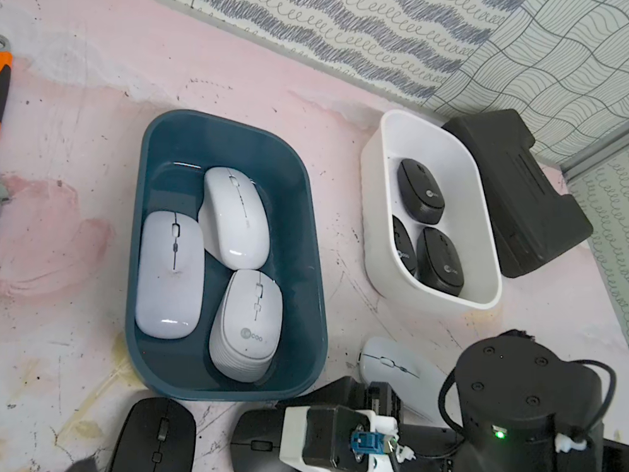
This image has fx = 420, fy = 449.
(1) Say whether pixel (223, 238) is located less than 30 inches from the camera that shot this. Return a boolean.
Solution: True
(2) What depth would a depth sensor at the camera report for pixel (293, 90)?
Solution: 23.0 inches
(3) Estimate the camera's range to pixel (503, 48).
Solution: 26.8 inches
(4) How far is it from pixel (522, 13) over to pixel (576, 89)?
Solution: 8.1 inches
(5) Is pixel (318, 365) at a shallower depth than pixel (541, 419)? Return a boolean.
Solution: False
